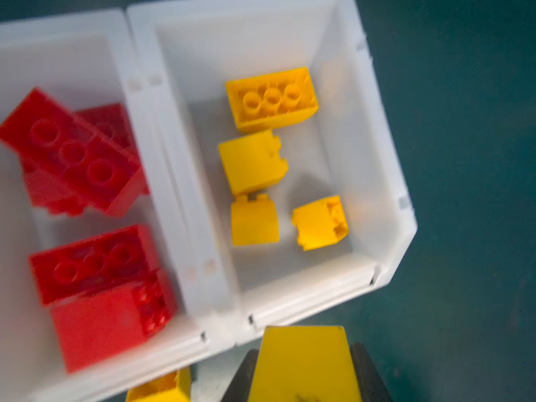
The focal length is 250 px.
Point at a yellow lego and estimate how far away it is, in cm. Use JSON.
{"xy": [272, 100], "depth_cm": 18.4}
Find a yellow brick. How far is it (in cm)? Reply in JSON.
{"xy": [317, 218], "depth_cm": 18.8}
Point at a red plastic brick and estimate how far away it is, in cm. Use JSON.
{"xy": [93, 265], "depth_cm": 15.8}
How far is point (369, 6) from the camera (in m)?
0.23
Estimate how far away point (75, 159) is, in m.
0.14
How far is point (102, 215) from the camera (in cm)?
18.0
